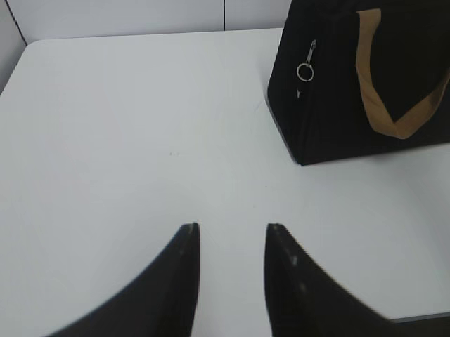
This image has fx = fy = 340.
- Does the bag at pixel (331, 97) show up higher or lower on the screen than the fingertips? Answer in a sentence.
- In the camera image, the bag at pixel (331, 97) appears higher than the fingertips.
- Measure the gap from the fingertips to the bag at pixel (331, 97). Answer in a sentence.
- The distance from the fingertips to the bag at pixel (331, 97) is 0.292 metres.
